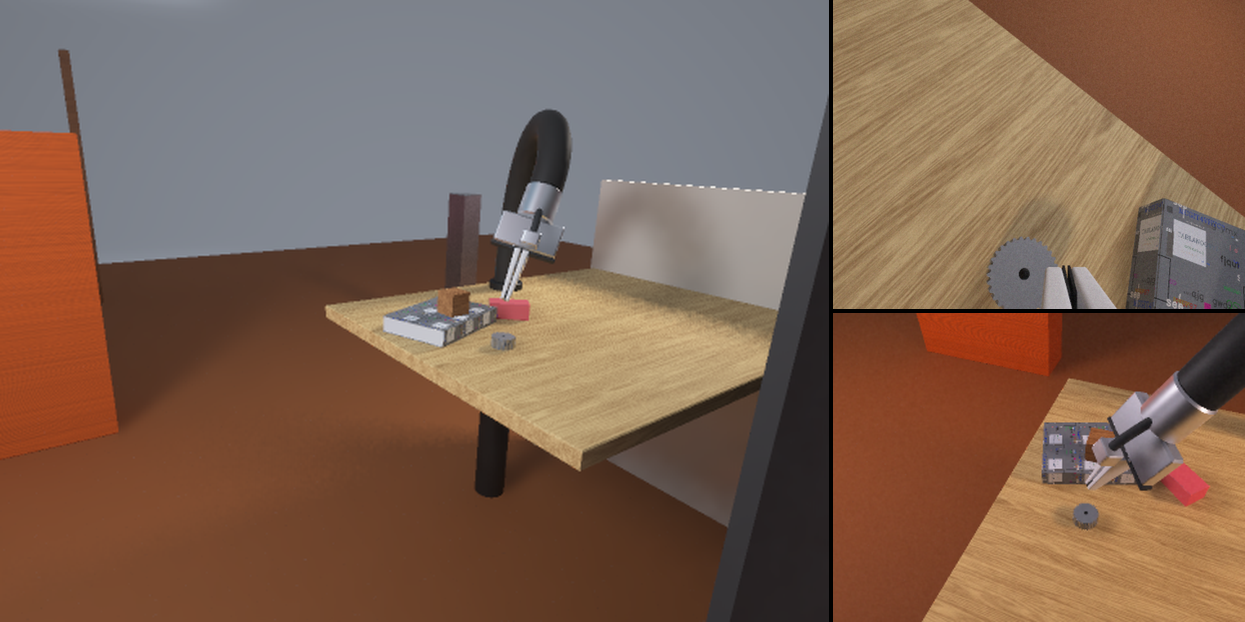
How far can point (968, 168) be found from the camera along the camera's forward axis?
0.200m

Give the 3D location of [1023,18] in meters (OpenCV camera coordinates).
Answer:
(-0.074, -0.647, 1.226)

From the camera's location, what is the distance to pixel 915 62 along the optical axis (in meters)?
0.229

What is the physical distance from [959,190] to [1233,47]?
77.43 inches

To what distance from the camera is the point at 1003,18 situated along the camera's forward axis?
1.198 m

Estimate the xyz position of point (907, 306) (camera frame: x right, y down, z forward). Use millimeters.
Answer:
(-81, 94, 155)

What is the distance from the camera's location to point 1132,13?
1.452m

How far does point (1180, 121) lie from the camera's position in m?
1.181

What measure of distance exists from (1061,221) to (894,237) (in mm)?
117

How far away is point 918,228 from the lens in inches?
6.88

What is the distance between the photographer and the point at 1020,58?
260 mm

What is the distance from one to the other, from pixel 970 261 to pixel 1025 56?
19.8cm

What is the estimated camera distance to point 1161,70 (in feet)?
4.271

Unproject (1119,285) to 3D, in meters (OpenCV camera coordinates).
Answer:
(0.061, 0.099, 0.188)

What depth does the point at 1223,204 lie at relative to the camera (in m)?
0.242

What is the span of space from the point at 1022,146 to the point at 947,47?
122 mm
